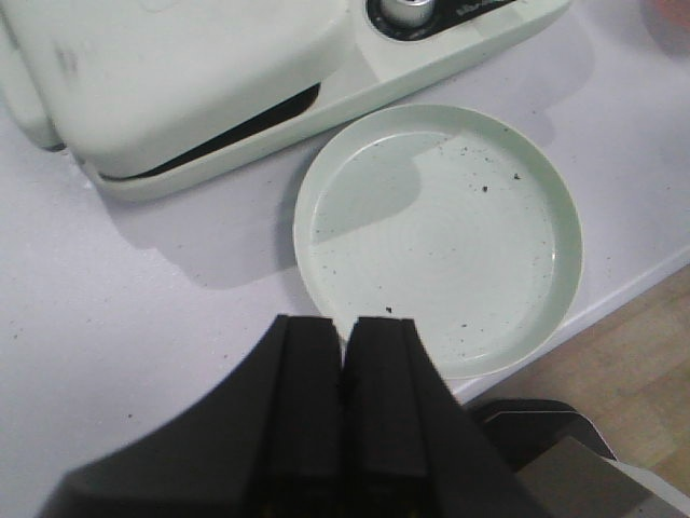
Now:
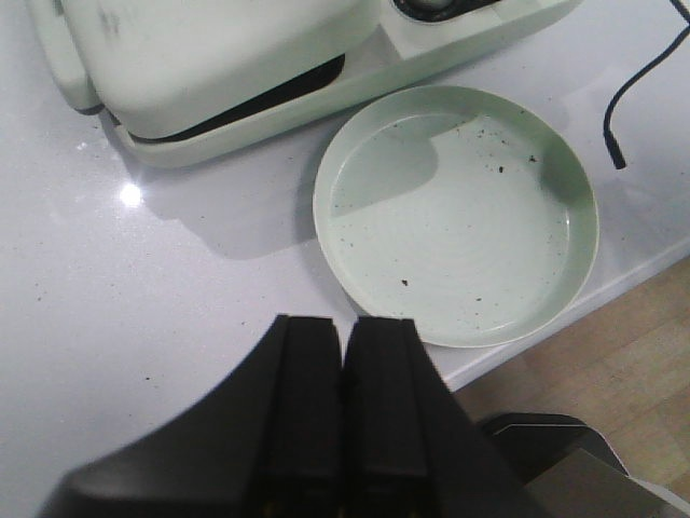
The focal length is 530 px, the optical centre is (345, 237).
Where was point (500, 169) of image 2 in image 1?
[484, 189]
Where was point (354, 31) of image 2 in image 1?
[329, 61]
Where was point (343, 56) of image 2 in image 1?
[318, 84]
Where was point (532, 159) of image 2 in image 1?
[516, 177]
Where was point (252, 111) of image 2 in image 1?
[226, 143]
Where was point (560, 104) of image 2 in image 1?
[544, 117]
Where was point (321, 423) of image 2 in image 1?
on the gripper
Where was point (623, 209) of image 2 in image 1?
[608, 227]
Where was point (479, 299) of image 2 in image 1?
[464, 325]
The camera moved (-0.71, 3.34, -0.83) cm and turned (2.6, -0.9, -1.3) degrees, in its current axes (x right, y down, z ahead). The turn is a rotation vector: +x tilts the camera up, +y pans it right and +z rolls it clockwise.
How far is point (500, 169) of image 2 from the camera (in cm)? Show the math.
In image 1: (484, 189)
Lens distortion: small
Corrected for the turn = (484, 189) rotated by (-2.6, 0.9, 1.3) degrees = (493, 216)
Disparity in y = 216 − 169 = 47 px
Pixels from centre = 216 − 237 = -21 px
Depth = (focal length × move down − pixels from centre × move ahead) ÷ disparity = (530 × 3.34 − (-21) × (-0.83)) ÷ 47 = (1770.2 − 17.43) ÷ 47 = 1752.77 ÷ 47 = 37.3 cm
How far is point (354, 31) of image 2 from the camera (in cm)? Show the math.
In image 1: (329, 61)
Lens distortion: small
Corrected for the turn = (329, 61) rotated by (-2.6, 0.9, 1.3) degrees = (341, 87)
Disparity in y = 87 − 31 = 56 px
Pixels from centre = 87 − 237 = -150 px
Depth = (focal length × move down − pixels from centre × move ahead) ÷ disparity = (530 × 3.34 − (-150) × (-0.83)) ÷ 56 = (1770.2 − 124.5) ÷ 56 = 1645.7 ÷ 56 = 29.4 cm
